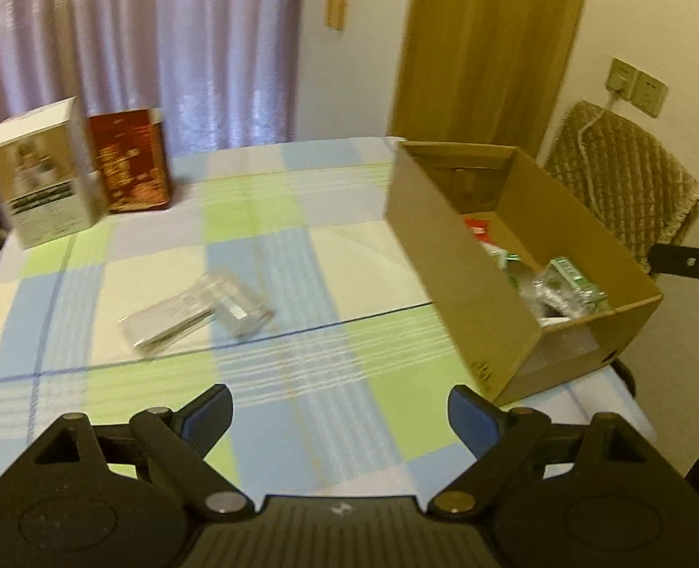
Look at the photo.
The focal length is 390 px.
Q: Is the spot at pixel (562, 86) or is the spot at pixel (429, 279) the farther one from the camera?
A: The spot at pixel (562, 86)
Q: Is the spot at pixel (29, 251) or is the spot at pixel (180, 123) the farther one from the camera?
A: The spot at pixel (180, 123)
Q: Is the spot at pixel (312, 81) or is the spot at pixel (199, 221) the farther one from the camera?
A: The spot at pixel (312, 81)
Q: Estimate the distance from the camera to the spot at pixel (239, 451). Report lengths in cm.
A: Roughly 31.6 cm
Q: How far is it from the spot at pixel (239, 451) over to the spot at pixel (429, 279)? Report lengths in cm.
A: Roughly 29.1 cm
